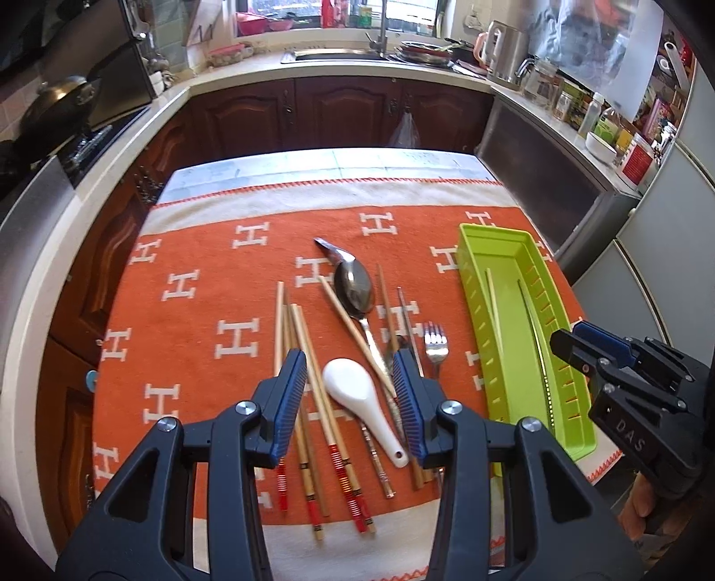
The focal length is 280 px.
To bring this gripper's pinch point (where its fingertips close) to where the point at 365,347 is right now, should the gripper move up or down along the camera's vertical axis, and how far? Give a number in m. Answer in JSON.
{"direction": "down", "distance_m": 0.029}

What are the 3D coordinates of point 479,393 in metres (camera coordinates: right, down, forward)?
(0.133, 0.115, 0.244)

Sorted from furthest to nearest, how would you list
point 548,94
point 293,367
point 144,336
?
point 548,94 → point 144,336 → point 293,367

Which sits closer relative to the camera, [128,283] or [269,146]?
[128,283]

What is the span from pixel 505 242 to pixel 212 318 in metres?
0.384

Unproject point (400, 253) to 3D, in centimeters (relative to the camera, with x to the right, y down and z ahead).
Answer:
(6.4, -3.6, 34.7)

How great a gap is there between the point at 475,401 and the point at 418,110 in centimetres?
97.3

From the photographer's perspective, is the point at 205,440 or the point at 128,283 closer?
the point at 205,440

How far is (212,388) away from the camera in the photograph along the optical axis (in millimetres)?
233

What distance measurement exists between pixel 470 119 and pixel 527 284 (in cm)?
89.5

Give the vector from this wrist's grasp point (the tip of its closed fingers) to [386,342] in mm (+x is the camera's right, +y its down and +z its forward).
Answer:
(37, 28, 144)

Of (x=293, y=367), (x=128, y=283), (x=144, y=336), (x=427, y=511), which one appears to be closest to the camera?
(x=293, y=367)

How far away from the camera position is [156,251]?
0.328 meters

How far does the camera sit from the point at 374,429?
0.214 m

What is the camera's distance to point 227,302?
0.954 feet

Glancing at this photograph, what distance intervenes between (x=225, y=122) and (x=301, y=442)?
949 millimetres

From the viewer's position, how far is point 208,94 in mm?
649

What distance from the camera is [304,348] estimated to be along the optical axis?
10.29 inches

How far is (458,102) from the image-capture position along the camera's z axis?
0.826m

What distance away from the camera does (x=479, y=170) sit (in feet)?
1.668

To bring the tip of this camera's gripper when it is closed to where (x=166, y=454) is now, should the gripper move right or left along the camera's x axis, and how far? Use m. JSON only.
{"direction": "left", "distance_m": 0.052}

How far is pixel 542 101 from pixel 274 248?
1.106 metres

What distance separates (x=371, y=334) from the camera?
27.5cm

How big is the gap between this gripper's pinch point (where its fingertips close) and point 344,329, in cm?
15.2

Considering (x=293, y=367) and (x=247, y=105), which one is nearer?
(x=293, y=367)

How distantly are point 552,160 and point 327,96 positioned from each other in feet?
2.458

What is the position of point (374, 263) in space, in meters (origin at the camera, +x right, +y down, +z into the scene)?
(0.030, -0.022, 0.335)
